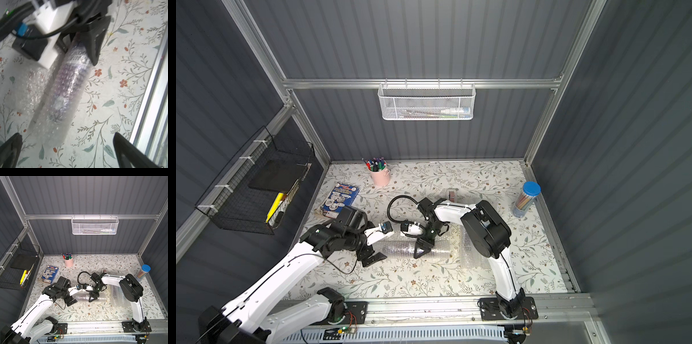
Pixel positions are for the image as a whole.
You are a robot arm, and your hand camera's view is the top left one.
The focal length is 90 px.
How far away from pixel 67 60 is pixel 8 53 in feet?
0.561

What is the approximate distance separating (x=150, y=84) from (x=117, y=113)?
0.100 meters

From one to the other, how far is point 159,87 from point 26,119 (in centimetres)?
32.1

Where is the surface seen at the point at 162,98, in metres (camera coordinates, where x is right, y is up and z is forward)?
(0.174, -0.031, 0.253)

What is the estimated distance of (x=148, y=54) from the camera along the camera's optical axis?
0.847 ft

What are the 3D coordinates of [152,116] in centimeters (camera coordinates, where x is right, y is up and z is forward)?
(15.0, -6.9, 24.6)

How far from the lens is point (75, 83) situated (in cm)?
17.0

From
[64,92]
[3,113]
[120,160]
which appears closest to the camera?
[120,160]

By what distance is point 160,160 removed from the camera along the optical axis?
0.240 m

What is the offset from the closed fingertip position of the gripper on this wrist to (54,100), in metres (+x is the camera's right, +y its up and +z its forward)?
(-0.038, 0.023, 0.074)

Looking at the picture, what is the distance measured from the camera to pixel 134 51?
0.255 m

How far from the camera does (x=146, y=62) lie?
0.256 metres

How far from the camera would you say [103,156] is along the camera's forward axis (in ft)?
0.735

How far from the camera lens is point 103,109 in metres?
0.233

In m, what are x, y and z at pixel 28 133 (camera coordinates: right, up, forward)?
(-0.133, -0.112, 0.205)

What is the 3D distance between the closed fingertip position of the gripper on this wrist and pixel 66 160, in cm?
16.7

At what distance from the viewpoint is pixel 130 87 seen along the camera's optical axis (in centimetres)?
24.6

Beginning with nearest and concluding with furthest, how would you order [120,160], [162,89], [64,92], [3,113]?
1. [120,160]
2. [64,92]
3. [3,113]
4. [162,89]

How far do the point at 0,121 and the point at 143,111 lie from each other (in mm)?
341

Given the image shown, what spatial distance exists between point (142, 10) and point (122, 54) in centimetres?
11.7

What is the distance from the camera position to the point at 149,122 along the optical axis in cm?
24.4

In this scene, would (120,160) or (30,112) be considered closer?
(120,160)

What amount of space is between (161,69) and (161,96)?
0.195ft

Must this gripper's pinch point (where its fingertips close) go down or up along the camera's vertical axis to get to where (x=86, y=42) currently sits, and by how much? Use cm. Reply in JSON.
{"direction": "up", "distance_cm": 11.0}

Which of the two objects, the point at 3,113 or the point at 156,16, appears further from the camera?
the point at 156,16

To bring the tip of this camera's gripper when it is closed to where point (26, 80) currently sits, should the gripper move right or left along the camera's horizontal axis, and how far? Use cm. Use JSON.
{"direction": "left", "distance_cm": 12.7}
